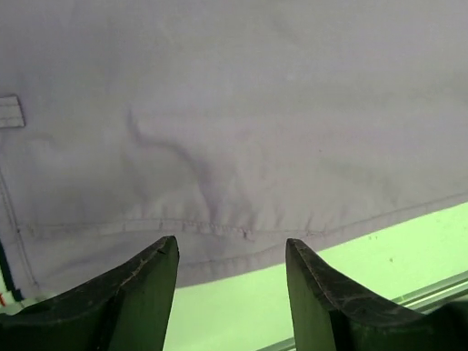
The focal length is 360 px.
[INFO] the fabric located at <236, 121> forward offset from fingertips along the approach axis: 7.3 cm
